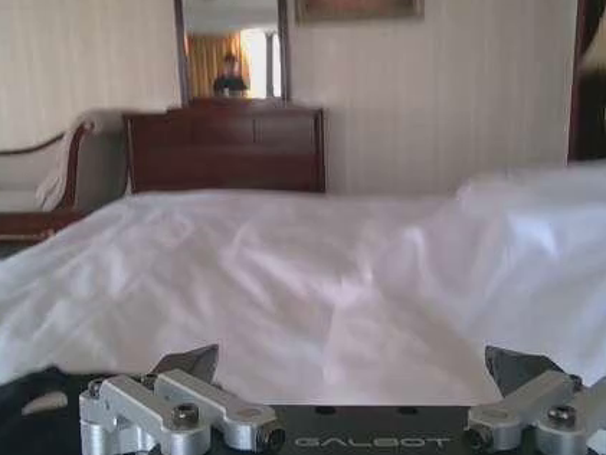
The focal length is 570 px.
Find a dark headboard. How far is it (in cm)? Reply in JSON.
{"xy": [219, 144], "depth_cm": 324.2}
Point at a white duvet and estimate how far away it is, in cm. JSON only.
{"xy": [225, 267], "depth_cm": 104.2}
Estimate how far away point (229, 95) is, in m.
3.610
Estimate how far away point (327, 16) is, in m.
3.493
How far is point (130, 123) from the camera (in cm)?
324.0
